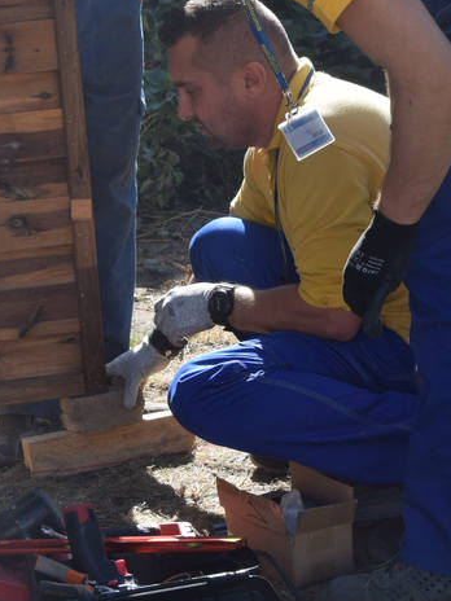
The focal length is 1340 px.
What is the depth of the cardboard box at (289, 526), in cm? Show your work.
Endpoints: (219, 504), (357, 504)
True size ≈ 30.2 cm
Apparent size = 357 − 219 = 138 px
Depth = focal length × true size / apparent size = 1340 × 30.2 / 138 = 293.2 cm
